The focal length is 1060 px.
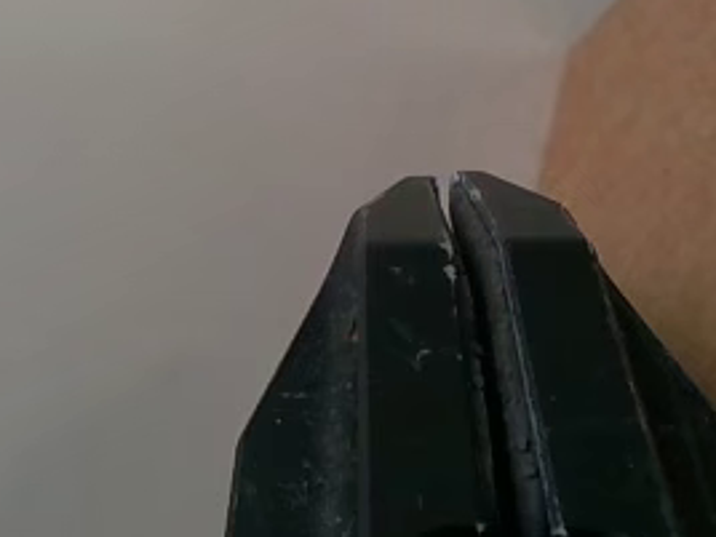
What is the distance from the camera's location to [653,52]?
12.7 cm

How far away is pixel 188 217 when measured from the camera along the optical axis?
4.43 inches

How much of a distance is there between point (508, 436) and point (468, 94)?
3.20 inches

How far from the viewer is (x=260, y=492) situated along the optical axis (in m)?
0.07

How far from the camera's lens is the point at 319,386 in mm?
70

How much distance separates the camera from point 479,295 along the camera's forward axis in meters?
0.07

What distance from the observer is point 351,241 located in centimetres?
8.0

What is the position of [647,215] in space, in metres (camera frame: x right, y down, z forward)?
(0.029, -0.006, 0.107)

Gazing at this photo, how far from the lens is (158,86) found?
0.12 m

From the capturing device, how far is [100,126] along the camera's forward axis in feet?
0.37

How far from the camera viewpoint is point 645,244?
10.4 centimetres

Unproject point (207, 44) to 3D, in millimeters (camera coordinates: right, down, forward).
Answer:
(-18, -27, 124)

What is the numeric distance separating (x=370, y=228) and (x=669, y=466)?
0.03 metres

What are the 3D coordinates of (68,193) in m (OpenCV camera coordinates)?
(-0.030, -0.008, 0.109)

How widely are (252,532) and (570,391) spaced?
0.068 ft
